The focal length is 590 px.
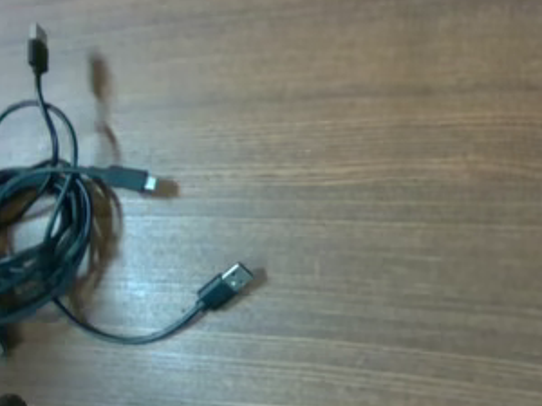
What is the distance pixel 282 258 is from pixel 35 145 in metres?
0.189

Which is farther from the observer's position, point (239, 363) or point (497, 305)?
point (239, 363)

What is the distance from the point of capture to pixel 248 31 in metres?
0.364

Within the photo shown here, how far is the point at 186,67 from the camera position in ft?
1.222

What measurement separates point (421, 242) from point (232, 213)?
0.353ft

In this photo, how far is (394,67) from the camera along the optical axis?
0.327 meters

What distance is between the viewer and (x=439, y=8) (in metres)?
0.328

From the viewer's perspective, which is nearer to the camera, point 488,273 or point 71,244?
point 488,273

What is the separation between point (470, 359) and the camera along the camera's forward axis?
0.275 metres

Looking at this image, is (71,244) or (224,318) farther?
(71,244)

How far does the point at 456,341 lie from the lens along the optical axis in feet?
0.916

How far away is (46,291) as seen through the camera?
0.346m

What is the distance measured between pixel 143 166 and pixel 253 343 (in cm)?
12.9

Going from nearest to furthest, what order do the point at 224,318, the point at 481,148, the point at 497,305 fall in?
1. the point at 497,305
2. the point at 481,148
3. the point at 224,318

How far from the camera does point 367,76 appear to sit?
0.331 meters

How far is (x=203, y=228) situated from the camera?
1.114 ft

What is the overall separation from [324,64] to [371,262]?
0.121 metres

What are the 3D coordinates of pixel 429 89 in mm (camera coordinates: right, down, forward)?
(87, -63, 317)

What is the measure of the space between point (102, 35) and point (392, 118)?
207 mm

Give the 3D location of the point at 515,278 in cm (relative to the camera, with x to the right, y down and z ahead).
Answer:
(12.0, 3.7, 27.8)

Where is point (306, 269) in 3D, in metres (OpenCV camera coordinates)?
(0.020, 0.036, 0.314)

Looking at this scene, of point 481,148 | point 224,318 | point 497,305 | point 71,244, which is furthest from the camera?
point 71,244

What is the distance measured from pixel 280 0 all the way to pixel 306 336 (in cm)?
20.3
